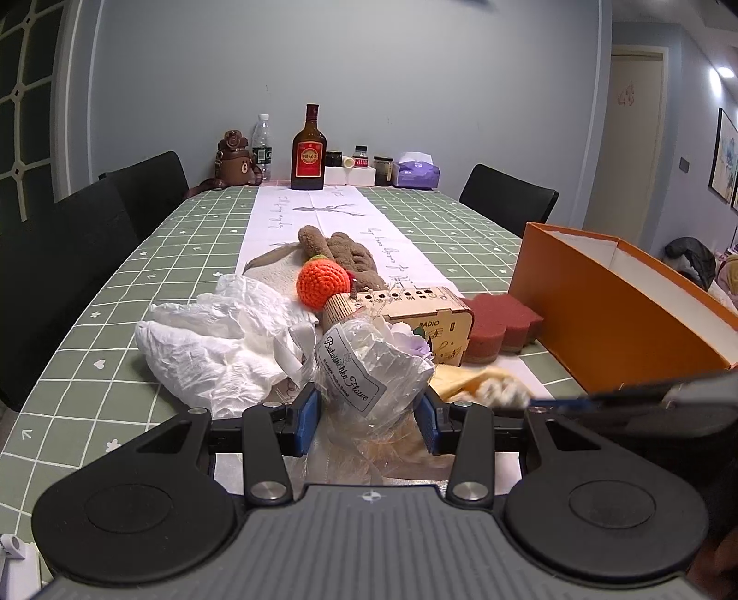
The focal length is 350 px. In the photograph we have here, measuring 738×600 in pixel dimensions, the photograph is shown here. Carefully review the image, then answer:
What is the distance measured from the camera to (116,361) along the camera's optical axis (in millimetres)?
254

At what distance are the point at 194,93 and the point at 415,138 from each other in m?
0.77

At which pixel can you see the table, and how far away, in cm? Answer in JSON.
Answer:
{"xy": [115, 300], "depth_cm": 34.0}

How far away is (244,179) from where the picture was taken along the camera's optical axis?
940mm

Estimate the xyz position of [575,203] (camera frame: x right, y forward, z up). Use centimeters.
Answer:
(98.9, 139.3, 50.3)

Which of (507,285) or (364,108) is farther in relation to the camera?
(364,108)

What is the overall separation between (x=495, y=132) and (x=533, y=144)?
0.21 metres

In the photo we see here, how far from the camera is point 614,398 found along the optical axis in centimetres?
16.4

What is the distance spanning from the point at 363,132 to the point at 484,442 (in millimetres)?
1144

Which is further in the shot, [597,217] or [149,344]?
[597,217]

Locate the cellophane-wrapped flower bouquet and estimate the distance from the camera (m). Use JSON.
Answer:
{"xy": [369, 369], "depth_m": 0.127}

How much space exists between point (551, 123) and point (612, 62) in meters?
1.86

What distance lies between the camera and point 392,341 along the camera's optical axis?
0.14 m

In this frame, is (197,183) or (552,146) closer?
(197,183)

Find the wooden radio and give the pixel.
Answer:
[415,319]

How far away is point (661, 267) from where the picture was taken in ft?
1.17

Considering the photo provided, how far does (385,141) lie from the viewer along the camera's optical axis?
1.07 meters

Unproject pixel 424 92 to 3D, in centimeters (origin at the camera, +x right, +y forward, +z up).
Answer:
(18.6, 101.0, 74.3)

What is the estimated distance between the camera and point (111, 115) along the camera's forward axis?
0.76 metres

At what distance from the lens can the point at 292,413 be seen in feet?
0.36
